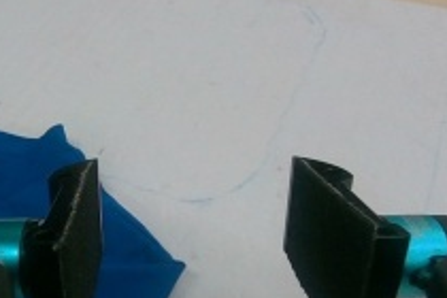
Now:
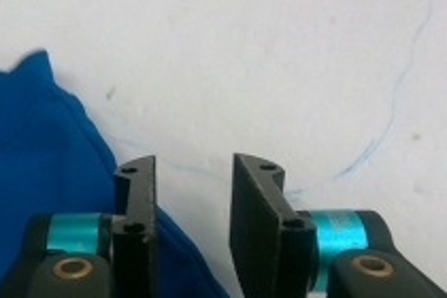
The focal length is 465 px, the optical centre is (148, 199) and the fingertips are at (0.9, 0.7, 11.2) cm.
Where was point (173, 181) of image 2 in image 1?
[137, 198]
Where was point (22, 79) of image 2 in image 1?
[47, 141]
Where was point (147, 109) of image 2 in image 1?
[123, 158]
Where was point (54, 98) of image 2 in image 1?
[67, 150]
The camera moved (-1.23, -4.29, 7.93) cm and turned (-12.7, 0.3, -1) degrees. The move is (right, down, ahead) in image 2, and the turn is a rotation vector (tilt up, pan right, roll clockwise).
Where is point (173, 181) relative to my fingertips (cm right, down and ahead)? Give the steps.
Match in image 1: (137, 198)
Lens distortion: small
Corrected for the turn = (137, 198) rotated by (12.7, -0.3, 1) degrees = (135, 93)
Disparity in y = 93 - 181 = -88 px
Pixels from centre = 93 - 199 = -106 px
Depth = (focal length × move down - pixels from centre × move ahead) / disparity = (465 × (-4.29) - (-106) × 7.93) / (-88) = (-1994.85 - (-840.58)) / (-88) = -1154.27 / (-88) = 13.1 cm
Right of the camera = (x - centre x) × depth / focal length = (173 - 148) × 13.1 / 465 = 0.7 cm
Down from the camera = (y - centre y) × depth / focal length = (181 - 199) × 13.1 / 465 = -0.5 cm
From the fingertips = (right, down, depth) - fingertips = (0.7, -0.5, 13.1) - (0.9, 0.7, 11.2) = (-0.2, -1.2, 1.9) cm
Would closing now pinch that exact spot? no
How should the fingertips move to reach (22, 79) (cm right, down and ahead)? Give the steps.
Match in image 1: (47, 141)
Lens distortion: small
Corrected for the turn = (47, 141) rotated by (12.7, -0.3, 1) degrees = (41, 29)
Disparity in y = 29 - 79 = -50 px
Pixels from centre = 29 - 199 = -170 px
Depth = (focal length × move down - pixels from centre × move ahead) / disparity = (465 × (-4.29) - (-170) × 7.93) / (-50) = (-1994.85 - (-1348.1)) / (-50) = -646.75 / (-50) = 12.9 cm
Right of the camera = (x - centre x) × depth / focal length = (22 - 148) × 12.9 / 465 = -3.5 cm
Down from the camera = (y - centre y) × depth / focal length = (79 - 199) × 12.9 / 465 = -3.3 cm
From the fingertips = (right, down, depth) - fingertips = (-3.5, -3.3, 12.9) - (0.9, 0.7, 11.2) = (-4.4, -4.0, 1.7) cm
Would closing now pinch that exact spot? no
